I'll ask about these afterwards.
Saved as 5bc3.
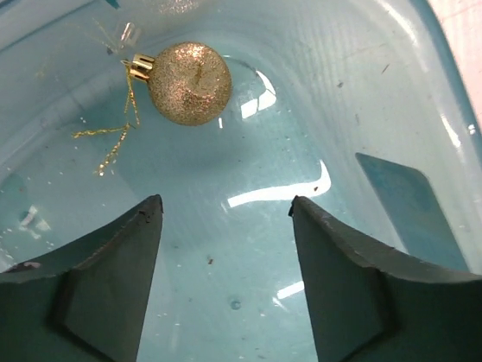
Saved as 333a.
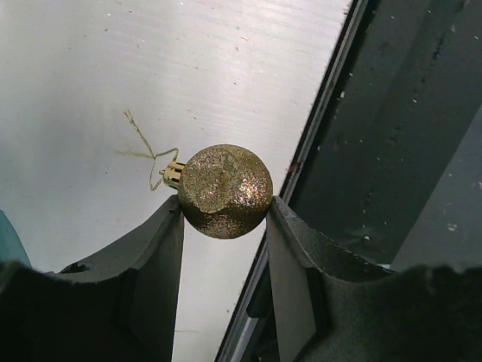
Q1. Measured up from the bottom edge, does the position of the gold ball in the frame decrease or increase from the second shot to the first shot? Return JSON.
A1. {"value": "increase"}

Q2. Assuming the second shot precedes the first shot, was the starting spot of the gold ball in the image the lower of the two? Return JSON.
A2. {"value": "yes"}

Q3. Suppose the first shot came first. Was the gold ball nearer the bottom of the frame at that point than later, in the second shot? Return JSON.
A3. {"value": "no"}

